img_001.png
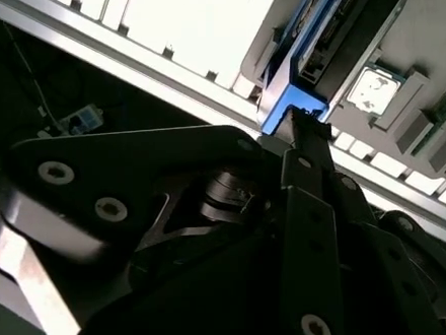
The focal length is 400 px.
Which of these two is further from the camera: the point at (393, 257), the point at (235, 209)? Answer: point at (235, 209)
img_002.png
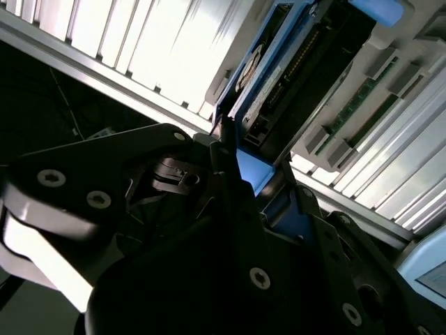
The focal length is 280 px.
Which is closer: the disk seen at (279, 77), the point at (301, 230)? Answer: point at (301, 230)
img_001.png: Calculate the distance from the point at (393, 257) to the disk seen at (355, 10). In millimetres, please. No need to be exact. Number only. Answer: 107
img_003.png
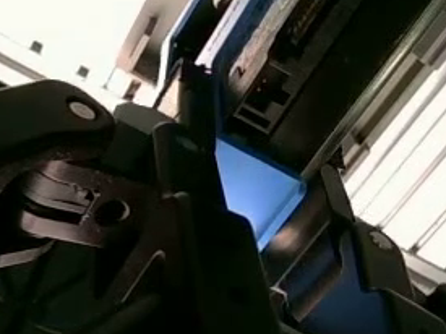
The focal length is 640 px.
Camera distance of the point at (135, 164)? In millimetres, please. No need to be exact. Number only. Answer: 113
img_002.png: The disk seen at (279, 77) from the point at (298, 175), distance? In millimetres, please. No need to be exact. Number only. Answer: 282
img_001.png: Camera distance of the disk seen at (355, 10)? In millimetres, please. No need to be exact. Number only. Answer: 155
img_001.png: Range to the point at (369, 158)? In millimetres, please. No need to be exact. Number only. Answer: 358
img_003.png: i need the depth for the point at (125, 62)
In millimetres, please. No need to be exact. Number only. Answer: 479
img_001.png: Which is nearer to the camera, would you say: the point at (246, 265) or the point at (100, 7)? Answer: point at (246, 265)
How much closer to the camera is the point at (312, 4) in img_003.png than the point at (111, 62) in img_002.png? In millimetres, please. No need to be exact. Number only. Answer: 205
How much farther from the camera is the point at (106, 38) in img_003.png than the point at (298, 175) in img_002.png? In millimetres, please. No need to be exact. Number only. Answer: 84
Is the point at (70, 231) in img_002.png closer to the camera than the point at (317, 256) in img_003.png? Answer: yes
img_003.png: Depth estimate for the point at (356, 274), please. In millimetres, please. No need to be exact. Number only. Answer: 117
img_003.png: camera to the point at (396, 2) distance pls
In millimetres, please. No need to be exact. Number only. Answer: 130
